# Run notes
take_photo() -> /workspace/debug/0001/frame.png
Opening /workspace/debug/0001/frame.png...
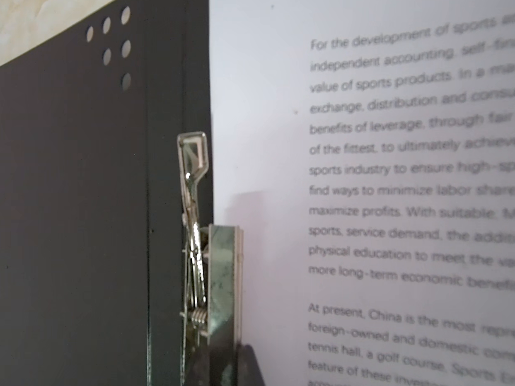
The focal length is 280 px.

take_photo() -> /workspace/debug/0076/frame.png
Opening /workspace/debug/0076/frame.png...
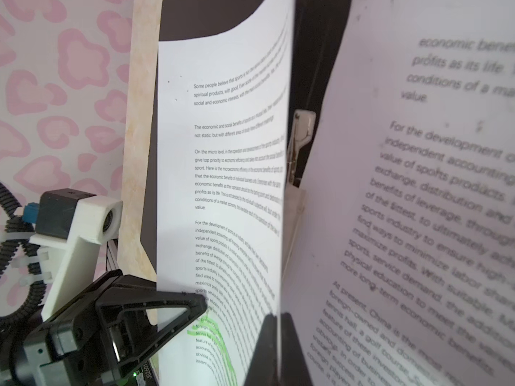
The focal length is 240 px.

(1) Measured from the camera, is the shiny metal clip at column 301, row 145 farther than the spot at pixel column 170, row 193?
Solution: no
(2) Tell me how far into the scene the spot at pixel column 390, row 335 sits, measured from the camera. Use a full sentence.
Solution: The estimated depth of the spot at pixel column 390, row 335 from the camera is 97 mm.
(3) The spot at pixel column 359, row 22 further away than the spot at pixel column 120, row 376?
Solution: no
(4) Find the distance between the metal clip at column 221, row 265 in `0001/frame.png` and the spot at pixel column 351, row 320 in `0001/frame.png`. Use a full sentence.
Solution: The distance of the metal clip at column 221, row 265 in `0001/frame.png` from the spot at pixel column 351, row 320 in `0001/frame.png` is about 48 mm.
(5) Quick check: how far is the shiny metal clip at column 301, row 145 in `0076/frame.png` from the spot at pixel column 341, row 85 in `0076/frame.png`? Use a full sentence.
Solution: A straight line from the shiny metal clip at column 301, row 145 in `0076/frame.png` to the spot at pixel column 341, row 85 in `0076/frame.png` would be 32 mm long.
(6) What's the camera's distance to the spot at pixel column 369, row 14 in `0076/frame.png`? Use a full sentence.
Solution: The distance from the camera to the spot at pixel column 369, row 14 in `0076/frame.png` is 99 mm.
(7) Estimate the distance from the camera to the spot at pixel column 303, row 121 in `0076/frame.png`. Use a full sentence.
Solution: The camera sees the spot at pixel column 303, row 121 in `0076/frame.png` at a depth of 120 mm.
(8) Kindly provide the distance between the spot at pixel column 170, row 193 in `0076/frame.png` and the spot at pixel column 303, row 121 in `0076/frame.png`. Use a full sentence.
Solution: A string stretched from the spot at pixel column 170, row 193 in `0076/frame.png` to the spot at pixel column 303, row 121 in `0076/frame.png` would measure 151 mm.
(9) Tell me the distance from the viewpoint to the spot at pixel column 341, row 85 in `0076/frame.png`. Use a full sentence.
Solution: The spot at pixel column 341, row 85 in `0076/frame.png` is at a depth of 108 mm.
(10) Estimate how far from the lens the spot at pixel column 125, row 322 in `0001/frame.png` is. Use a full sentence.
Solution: The z-distance from the camera to the spot at pixel column 125, row 322 in `0001/frame.png` is 130 mm.
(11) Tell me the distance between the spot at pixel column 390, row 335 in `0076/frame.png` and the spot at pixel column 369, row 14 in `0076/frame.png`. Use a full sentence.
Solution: The actual distance between the spot at pixel column 390, row 335 in `0076/frame.png` and the spot at pixel column 369, row 14 in `0076/frame.png` is close to 127 mm.
